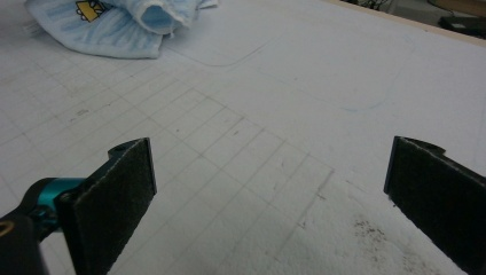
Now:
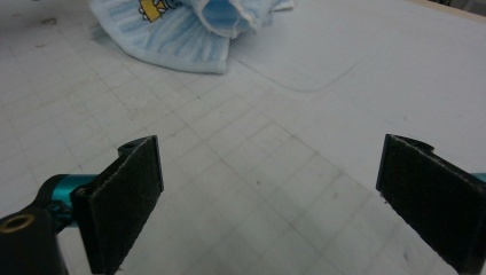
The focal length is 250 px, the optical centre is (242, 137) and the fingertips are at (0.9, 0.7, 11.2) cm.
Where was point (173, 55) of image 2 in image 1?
[111, 46]
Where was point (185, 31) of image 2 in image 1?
[121, 27]
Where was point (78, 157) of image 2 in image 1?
[21, 127]
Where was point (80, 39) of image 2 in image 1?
[19, 37]
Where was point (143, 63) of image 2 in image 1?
[82, 54]
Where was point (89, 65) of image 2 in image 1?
[30, 58]
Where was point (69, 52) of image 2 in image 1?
[8, 48]
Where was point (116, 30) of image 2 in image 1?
[55, 28]
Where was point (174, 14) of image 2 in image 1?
[110, 13]
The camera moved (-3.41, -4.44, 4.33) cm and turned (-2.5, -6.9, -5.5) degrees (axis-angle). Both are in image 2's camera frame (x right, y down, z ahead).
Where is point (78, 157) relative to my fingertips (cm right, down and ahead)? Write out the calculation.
In image 1: (21, 127)
Lens distortion: small
Without the rotation = (21, 127) rotated by (2.5, 6.9, 5.5) degrees = (71, 99)
Parallax in y = 99 - 157 = -58 px
Pixels from centre = 99 - 137 = -38 px
Depth = (focal length * move down - pixels from centre * move ahead) / parallax = (250 * (-4.44) - (-38) * 4.33) / (-58) = (-1110 - (-164.54)) / (-58) = -945.46 / (-58) = 16.3 cm
Right of the camera = (x - centre x) * depth / focal length = (78 - 242) * 16.3 / 250 = -10.7 cm
Down from the camera = (y - centre y) * depth / focal length = (157 - 137) * 16.3 / 250 = 1.3 cm
Offset = (right, down, depth) - fingertips = (-10.7, 1.3, 16.3) - (0.9, 0.7, 11.2) = (-11.6, 0.6, 5.1) cm
Between the fingers? no
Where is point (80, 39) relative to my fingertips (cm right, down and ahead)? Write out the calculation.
In image 1: (19, 37)
Lens distortion: small
Without the rotation = (19, 37) rotated by (2.5, 6.9, 5.5) degrees = (74, 16)
Parallax in y = 16 - 39 = -23 px
Pixels from centre = 16 - 137 = -121 px
Depth = (focal length * move down - pixels from centre * move ahead) / parallax = (250 * (-4.44) - (-121) * 4.33) / (-23) = (-1110 - (-523.93)) / (-23) = -586.07 / (-23) = 25.5 cm
Right of the camera ~ -16.7 cm
Down from the camera ~ -10.1 cm
Offset = (right, down, depth) - fingertips = (-16.7, -10.1, 25.5) - (0.9, 0.7, 11.2) = (-17.6, -10.8, 14.3) cm
Between the fingers? no
